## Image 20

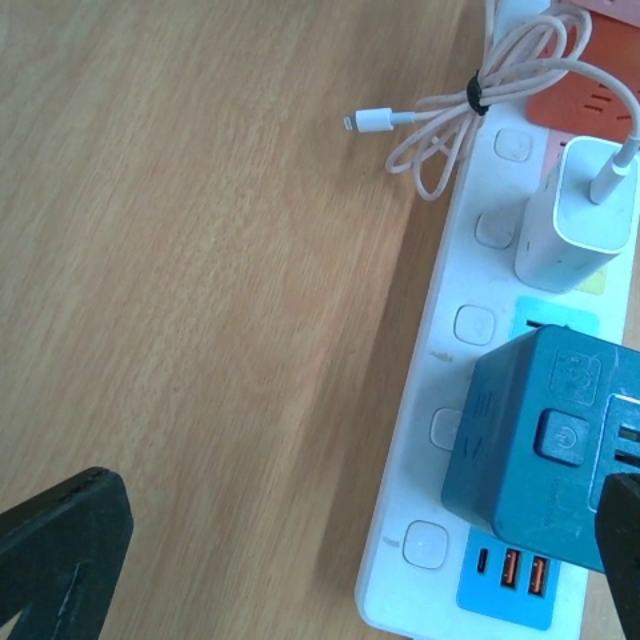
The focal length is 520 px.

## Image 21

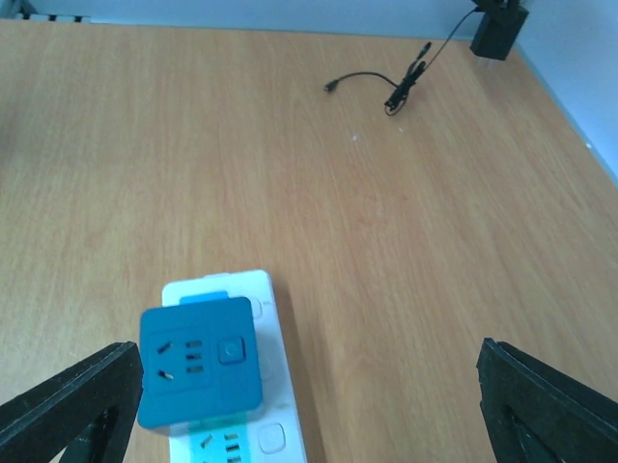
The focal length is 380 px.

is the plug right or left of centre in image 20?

right

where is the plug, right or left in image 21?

left

